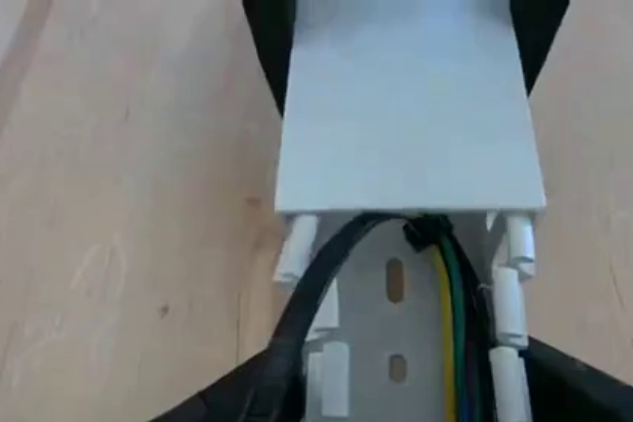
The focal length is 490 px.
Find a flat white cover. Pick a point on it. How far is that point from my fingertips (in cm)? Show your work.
Where the fingertips would meet: pixel (403, 362), depth: about 11.0 cm
Flat white cover: pixel (409, 112), depth: about 9.9 cm
Ahead = object depth - fingertip depth = 9.9 - 11.0 = -1.1 cm
Right of the fingertips: about 0.0 cm
Down from the fingertips: about -5.2 cm
Total distance = sqrt(ahead^2 + right^2 + down^2) = sqrt((-1.1)^2 + 0.0^2 + (-5.2)^2) = 5.3 cm
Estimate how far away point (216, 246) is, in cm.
14.5
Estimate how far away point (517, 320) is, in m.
0.090
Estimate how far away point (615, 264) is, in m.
0.139
